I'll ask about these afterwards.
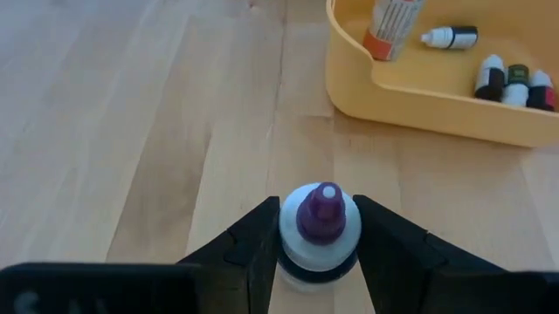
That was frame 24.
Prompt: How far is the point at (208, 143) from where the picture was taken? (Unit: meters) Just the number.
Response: 0.207

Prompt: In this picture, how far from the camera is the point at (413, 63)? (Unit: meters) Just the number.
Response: 0.247

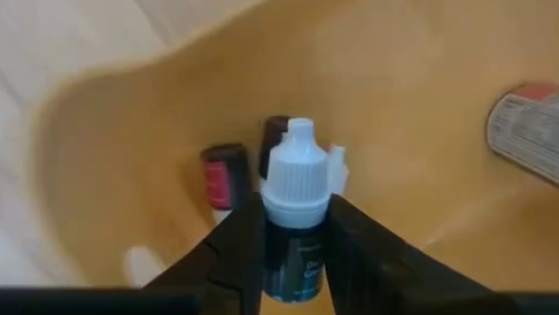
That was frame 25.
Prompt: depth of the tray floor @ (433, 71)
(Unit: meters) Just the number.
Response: 0.155

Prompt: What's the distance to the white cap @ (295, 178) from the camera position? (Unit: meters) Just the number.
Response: 0.091

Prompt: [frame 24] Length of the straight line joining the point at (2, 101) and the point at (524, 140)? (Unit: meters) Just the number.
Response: 0.390

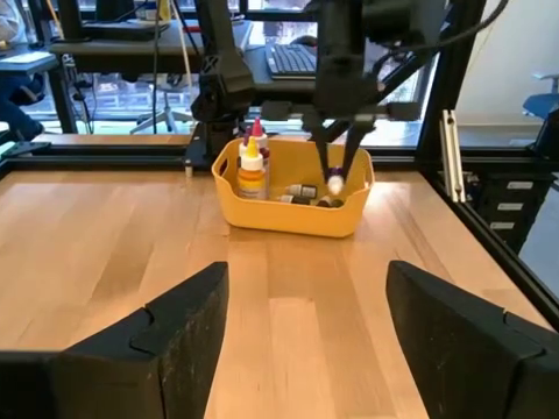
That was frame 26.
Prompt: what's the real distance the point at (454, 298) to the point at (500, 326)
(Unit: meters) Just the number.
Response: 0.013

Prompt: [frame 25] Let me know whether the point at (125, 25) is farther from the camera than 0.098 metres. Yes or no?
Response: yes

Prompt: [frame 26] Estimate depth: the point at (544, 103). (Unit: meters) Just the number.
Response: 2.572

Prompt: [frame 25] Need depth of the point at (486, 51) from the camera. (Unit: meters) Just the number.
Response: 0.153

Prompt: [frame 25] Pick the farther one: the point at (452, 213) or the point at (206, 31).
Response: point at (452, 213)

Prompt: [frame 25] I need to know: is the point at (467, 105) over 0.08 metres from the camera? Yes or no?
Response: yes

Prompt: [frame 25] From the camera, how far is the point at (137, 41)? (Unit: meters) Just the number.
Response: 0.149

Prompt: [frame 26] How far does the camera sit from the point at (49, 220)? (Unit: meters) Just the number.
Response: 0.496

